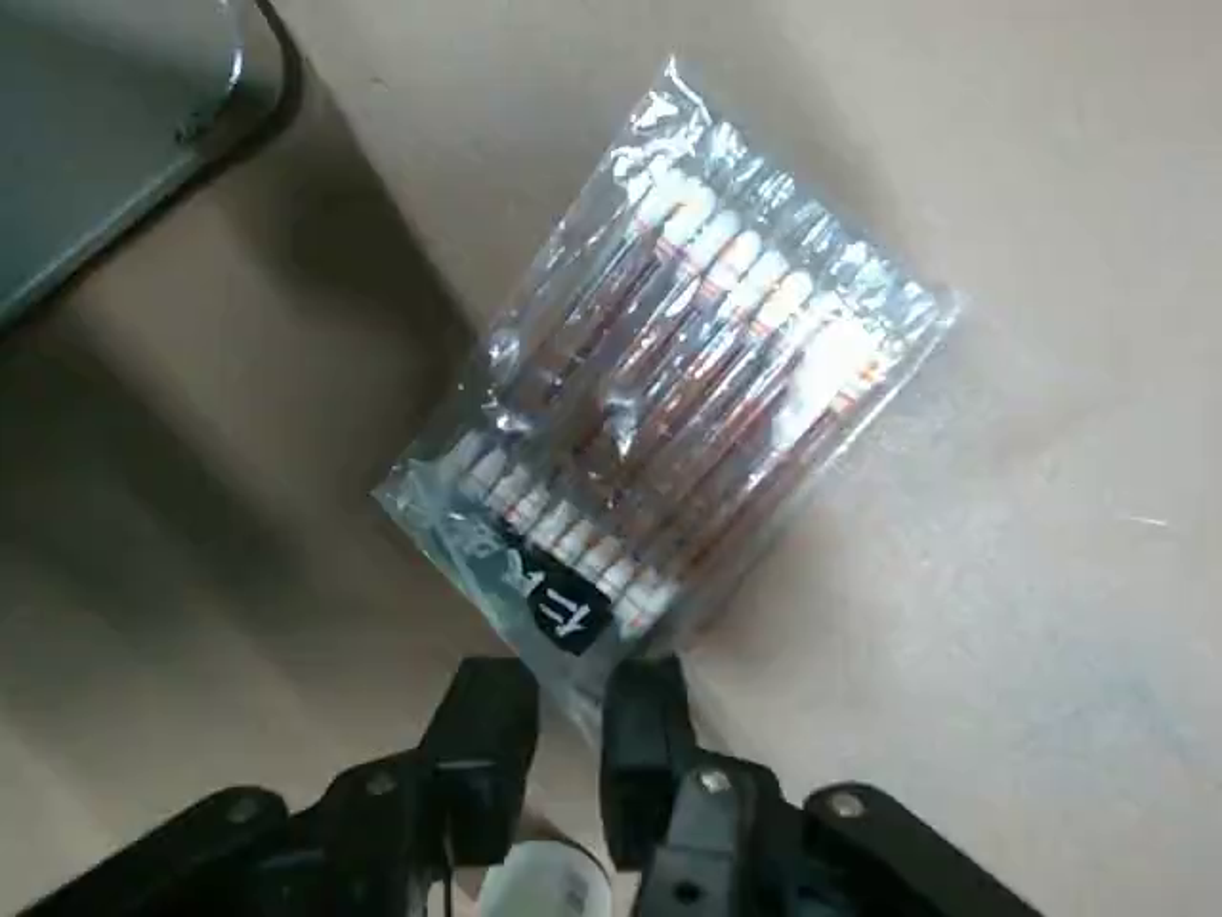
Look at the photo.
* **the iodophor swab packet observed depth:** 0.154 m
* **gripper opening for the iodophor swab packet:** 0.072 m
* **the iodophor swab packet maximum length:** 0.111 m
